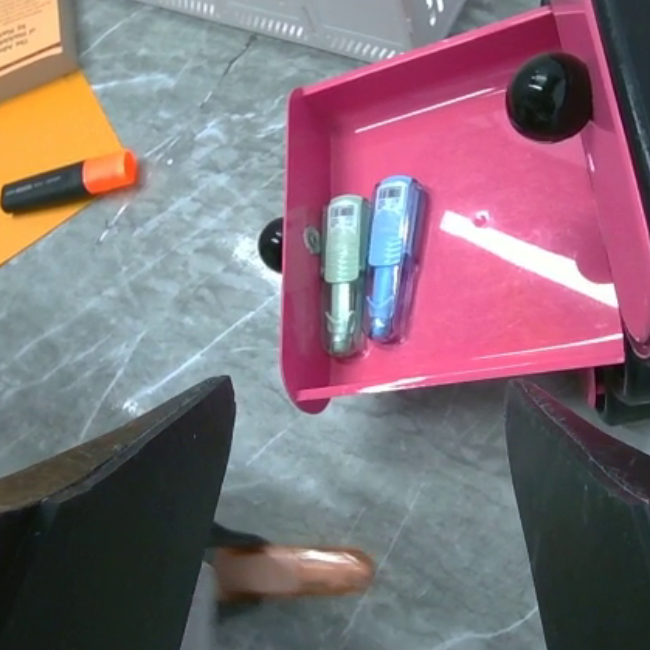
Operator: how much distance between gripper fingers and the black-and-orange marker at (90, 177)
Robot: ~36cm
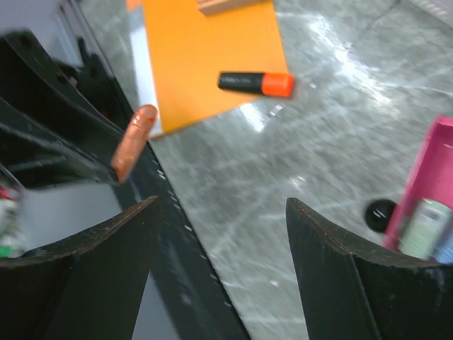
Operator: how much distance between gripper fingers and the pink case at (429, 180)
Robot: ~18cm
